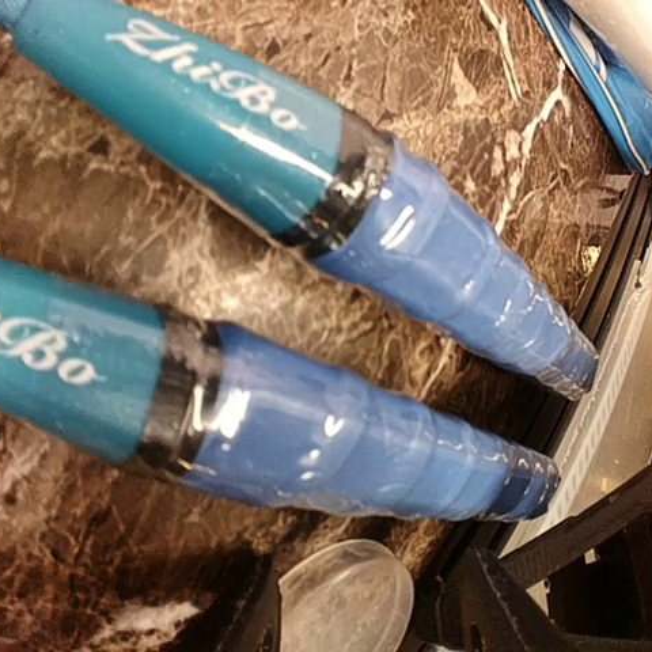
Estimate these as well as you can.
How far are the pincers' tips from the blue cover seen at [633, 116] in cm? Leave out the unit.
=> 26.3
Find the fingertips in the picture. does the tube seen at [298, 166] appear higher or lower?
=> Higher
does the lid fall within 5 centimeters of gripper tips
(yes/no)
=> Yes
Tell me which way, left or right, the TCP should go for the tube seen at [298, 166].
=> left
